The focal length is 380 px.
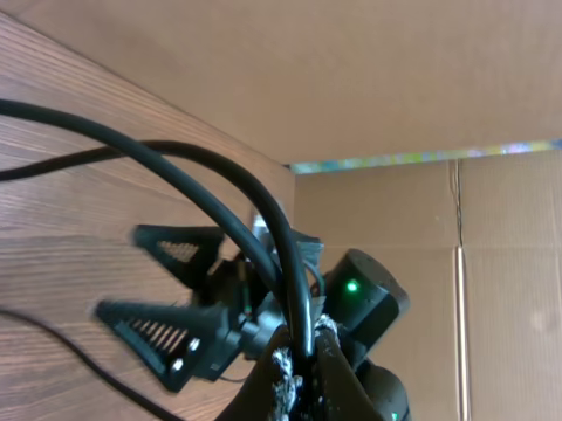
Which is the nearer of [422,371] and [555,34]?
[555,34]

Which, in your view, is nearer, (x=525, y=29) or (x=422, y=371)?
(x=525, y=29)

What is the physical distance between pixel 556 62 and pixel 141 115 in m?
0.637

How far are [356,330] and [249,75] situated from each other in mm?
438

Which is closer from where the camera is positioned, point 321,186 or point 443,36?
point 443,36

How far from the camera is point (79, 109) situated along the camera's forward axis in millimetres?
561

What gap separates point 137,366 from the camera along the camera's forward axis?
24.31 inches

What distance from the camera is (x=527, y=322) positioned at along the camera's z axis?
74.5 centimetres

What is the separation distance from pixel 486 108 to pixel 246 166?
0.521m

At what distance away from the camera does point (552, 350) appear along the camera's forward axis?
712 millimetres

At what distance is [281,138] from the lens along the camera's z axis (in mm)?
848

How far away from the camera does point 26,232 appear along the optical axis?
1.618ft

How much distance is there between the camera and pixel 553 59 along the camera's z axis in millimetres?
489

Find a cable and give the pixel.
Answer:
(283,281)

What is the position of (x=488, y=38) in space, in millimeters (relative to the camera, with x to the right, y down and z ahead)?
(265, -220, 463)

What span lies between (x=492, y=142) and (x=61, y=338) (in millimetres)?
842

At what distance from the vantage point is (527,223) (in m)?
0.780

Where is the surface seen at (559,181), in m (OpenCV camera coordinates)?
(0.592, -0.061, 0.761)

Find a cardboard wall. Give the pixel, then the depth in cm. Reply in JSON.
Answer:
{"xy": [519, 269], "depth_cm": 77.1}
